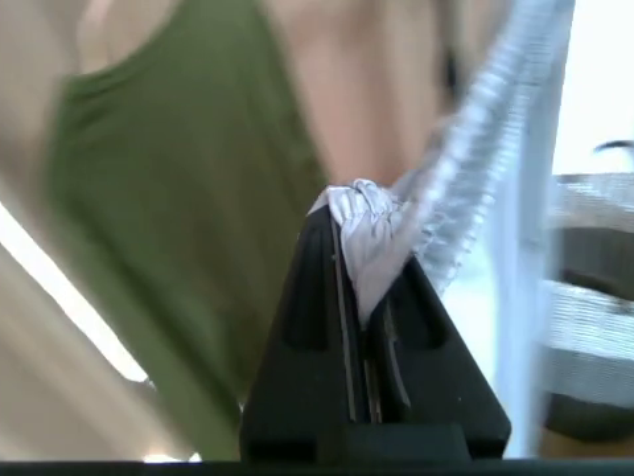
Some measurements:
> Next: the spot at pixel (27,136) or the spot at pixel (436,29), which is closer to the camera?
the spot at pixel (27,136)
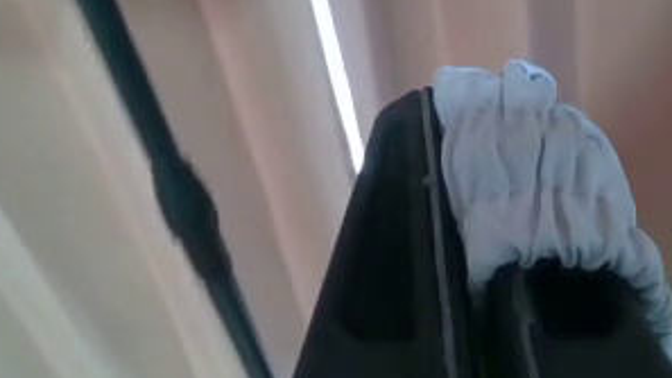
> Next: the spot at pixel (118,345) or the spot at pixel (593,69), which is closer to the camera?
the spot at pixel (593,69)
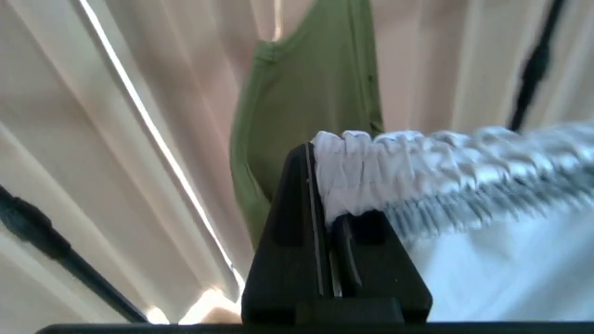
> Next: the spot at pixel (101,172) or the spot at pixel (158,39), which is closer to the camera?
the spot at pixel (158,39)
